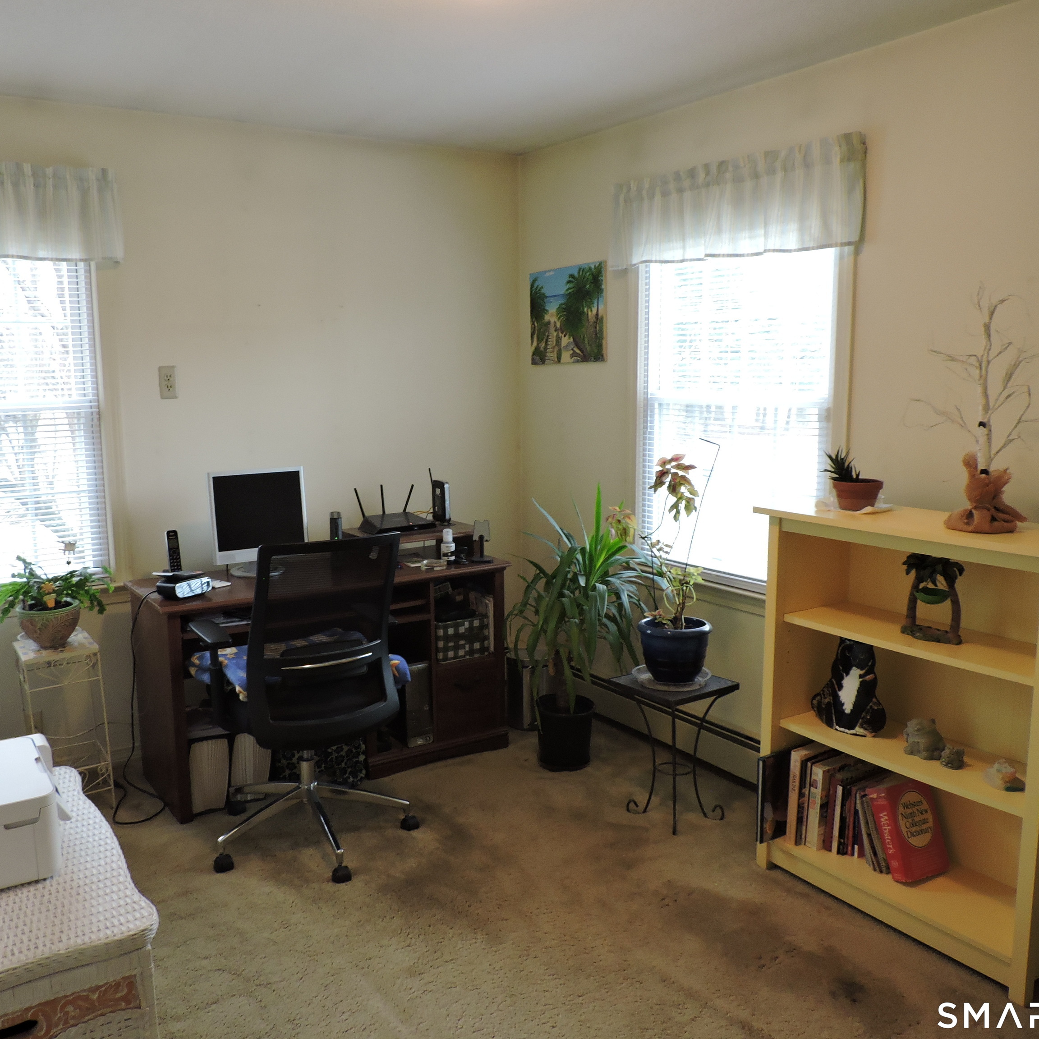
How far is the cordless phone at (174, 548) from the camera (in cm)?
352.7
